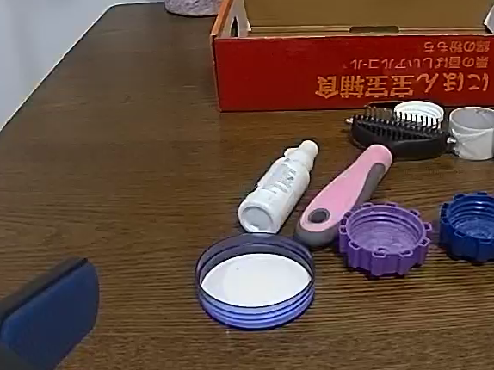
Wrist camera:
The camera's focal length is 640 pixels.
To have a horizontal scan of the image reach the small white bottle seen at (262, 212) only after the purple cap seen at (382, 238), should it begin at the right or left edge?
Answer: right
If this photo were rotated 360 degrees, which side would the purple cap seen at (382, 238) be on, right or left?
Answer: right
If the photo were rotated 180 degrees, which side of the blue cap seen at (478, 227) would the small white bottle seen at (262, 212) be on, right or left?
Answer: right
